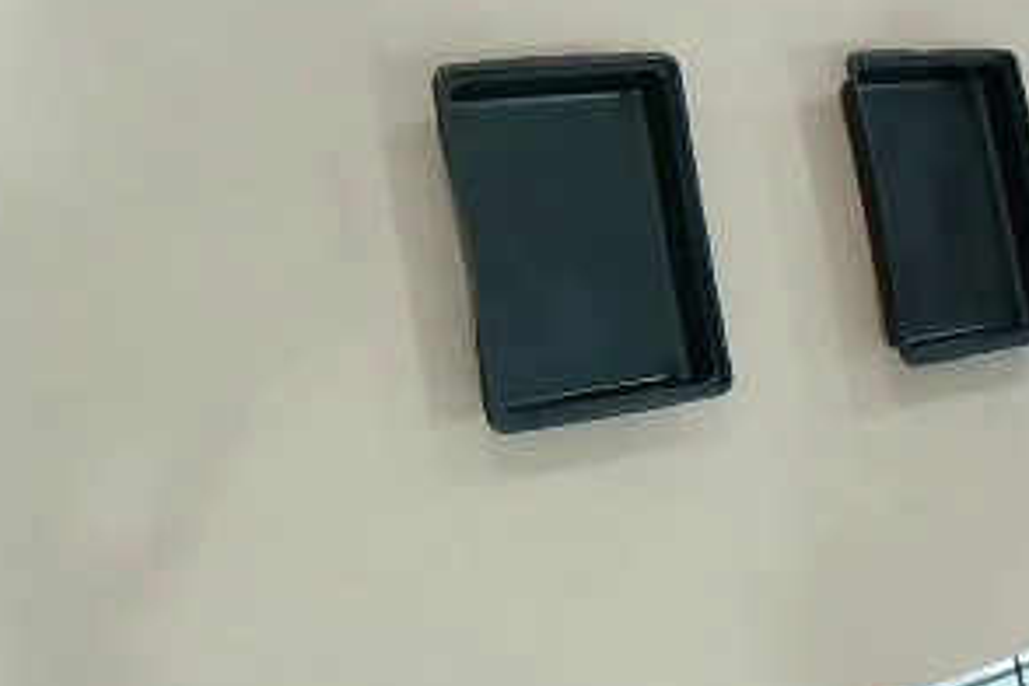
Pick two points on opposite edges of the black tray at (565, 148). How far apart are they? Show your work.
Physical span ≈ 18.8 cm
Edges: (554, 61), (611, 413)
Apparent span = sqrt((611 - 554)^2 + (413 - 61)^2) = 357 px
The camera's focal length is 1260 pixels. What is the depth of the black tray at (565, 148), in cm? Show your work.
Depth = focal length * physical span / apparent span = 1260 * 18.8 / 357 = 66.4 cm
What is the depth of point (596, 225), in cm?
67.6
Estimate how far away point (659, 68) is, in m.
0.663
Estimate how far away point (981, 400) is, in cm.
77.4
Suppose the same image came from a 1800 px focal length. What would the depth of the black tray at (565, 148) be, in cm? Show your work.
Depth = focal length * physical span / apparent span = 1800 * 18.8 / 357 = 94.8 cm
